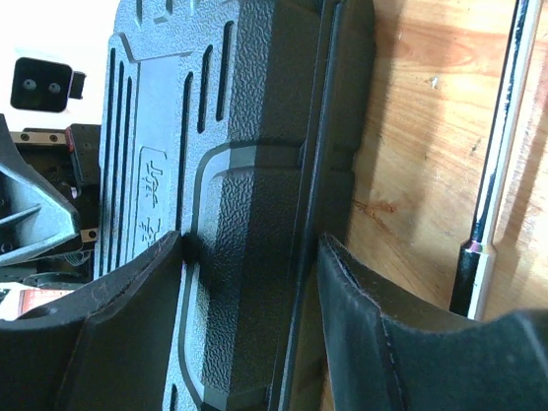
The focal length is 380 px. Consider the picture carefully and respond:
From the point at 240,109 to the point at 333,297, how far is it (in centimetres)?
6.4

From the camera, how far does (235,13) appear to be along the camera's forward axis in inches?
4.57

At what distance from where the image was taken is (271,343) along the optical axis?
5.55 inches

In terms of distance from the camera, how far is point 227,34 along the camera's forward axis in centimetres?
12.1

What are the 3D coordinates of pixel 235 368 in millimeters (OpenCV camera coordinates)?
(-14, 57, 137)

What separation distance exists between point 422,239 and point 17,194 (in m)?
0.234

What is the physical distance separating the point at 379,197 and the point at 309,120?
4.6 cm

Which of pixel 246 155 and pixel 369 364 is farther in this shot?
pixel 246 155

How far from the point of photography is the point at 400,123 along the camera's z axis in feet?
0.468

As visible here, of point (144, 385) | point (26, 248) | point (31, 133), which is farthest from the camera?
point (31, 133)

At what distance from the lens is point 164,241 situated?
131mm

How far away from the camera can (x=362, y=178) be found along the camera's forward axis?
0.161 metres

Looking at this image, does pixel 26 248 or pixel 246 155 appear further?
pixel 26 248

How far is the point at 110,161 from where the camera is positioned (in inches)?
8.59

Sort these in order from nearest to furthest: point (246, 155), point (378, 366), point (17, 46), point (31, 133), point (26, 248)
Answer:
point (378, 366)
point (246, 155)
point (26, 248)
point (31, 133)
point (17, 46)

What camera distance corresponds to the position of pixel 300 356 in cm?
15.1

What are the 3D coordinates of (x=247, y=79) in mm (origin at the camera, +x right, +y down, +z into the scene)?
(-8, -39, 117)

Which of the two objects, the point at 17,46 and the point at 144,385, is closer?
the point at 144,385

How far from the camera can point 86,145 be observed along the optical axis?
0.975ft

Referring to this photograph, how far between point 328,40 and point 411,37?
0.116 feet

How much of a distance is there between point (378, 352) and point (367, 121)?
0.355ft

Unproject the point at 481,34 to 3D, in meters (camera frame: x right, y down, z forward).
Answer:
(0.063, -0.052, 0.115)

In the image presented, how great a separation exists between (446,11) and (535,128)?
5.1 cm
